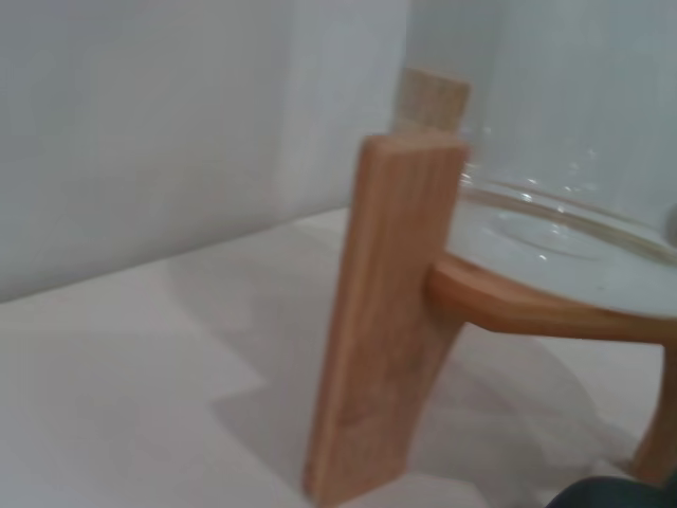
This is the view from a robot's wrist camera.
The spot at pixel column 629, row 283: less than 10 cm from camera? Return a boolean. False
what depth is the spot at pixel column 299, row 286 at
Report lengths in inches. 14.8 in.
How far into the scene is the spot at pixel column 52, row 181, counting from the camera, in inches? 12.2 in.
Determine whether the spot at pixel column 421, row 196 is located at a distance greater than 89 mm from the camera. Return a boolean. True
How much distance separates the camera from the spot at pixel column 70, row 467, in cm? 23.6 cm.
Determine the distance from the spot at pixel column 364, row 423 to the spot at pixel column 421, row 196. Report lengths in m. 0.087 m.
